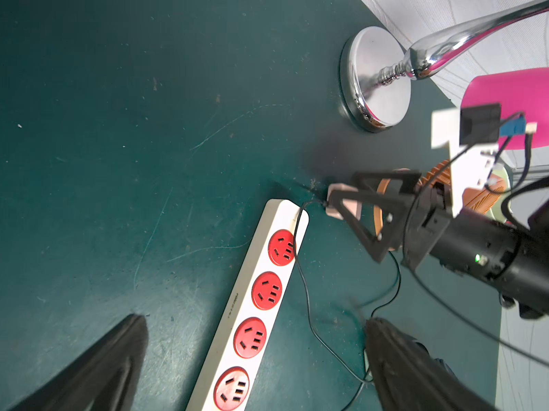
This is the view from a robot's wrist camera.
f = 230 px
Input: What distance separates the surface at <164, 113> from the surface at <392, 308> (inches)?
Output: ~17.0 inches
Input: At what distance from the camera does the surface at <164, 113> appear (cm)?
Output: ~21.2 centimeters
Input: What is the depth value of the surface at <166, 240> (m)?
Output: ~0.214 meters
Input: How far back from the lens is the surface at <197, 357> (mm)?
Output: ~230 millimeters
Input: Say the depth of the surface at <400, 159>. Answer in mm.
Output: ~416 millimeters
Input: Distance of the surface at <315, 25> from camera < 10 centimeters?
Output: no
